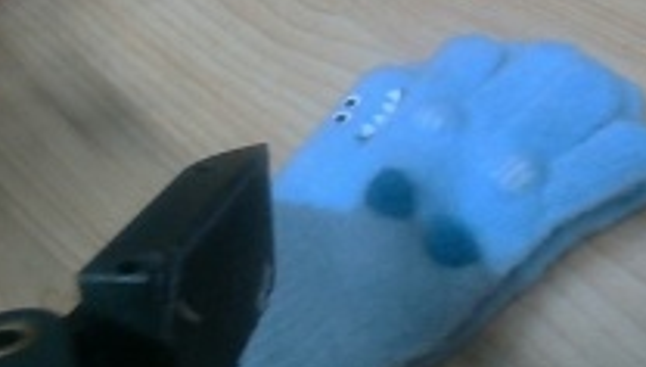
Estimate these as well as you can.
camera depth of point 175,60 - 25.7 centimeters
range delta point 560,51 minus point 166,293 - 11.8 centimeters
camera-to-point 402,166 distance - 17.6 centimeters
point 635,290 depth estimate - 16.2 centimeters
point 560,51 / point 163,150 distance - 13.3 centimeters
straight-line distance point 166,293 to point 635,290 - 13.3 centimeters
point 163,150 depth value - 23.5 centimeters
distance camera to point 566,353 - 16.0 centimeters
